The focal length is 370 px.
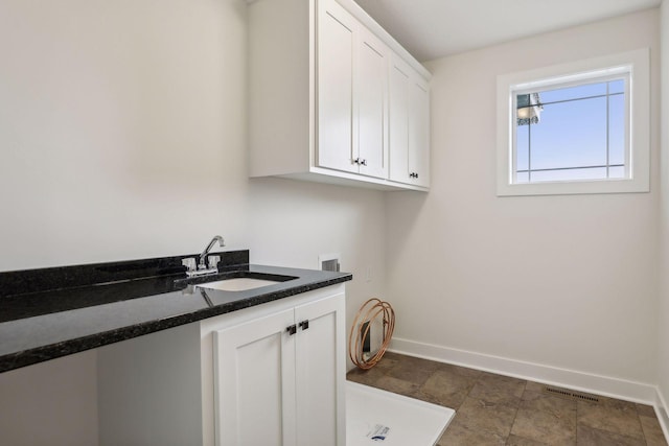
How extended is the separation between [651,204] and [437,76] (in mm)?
1794

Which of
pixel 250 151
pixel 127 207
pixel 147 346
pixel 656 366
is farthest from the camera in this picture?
pixel 656 366

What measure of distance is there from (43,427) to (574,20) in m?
3.58

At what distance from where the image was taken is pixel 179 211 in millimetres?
1692

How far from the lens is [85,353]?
4.43 ft

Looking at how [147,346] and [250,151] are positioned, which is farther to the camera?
[250,151]

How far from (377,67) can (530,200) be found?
1513 millimetres

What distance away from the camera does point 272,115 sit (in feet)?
6.29

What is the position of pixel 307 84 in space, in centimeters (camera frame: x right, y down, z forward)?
(-13, -67, 179)

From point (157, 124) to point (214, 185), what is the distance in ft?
1.24

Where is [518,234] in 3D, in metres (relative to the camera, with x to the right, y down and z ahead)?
(1.41, 0.09, 2.85)

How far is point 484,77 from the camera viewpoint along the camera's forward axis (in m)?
2.96

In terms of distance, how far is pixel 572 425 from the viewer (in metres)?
2.14

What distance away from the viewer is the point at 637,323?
2.49 meters

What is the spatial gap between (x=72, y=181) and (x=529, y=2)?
2670 millimetres

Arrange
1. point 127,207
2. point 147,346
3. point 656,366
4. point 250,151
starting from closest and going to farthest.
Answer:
point 147,346 < point 127,207 < point 250,151 < point 656,366

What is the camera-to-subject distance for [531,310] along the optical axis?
2814mm

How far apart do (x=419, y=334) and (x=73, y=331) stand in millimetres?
2871

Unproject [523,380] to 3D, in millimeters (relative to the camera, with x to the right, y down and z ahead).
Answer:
(1387, 1160, 2744)

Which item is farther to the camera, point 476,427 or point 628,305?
point 628,305

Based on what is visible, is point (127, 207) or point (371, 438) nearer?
point (127, 207)

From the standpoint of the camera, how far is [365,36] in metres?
2.20

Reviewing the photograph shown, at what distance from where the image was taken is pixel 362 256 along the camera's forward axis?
3.05 m
